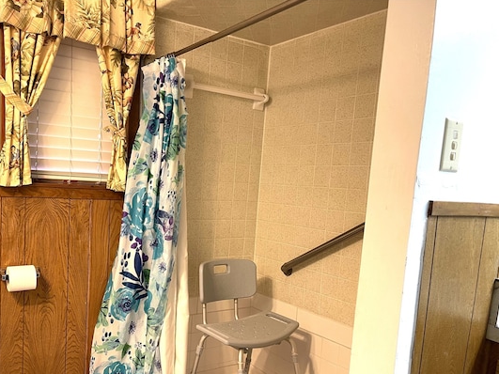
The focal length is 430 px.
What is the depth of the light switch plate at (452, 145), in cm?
102.3
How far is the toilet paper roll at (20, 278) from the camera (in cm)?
195.9
